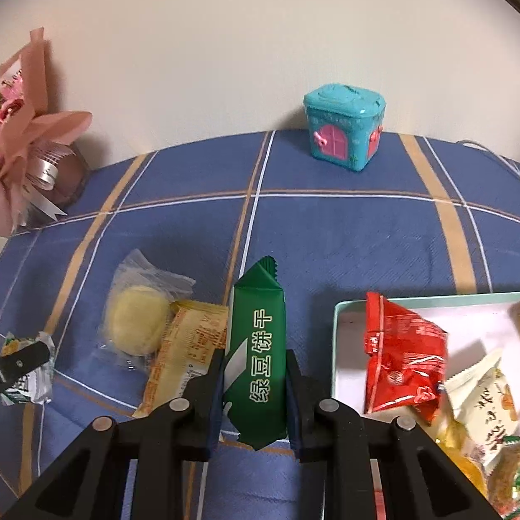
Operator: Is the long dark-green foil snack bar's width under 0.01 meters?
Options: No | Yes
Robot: No
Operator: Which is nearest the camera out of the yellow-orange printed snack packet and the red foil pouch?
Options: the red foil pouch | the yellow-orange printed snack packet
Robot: the red foil pouch
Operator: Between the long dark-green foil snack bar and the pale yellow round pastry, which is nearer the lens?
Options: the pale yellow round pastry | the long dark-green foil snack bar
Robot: the long dark-green foil snack bar
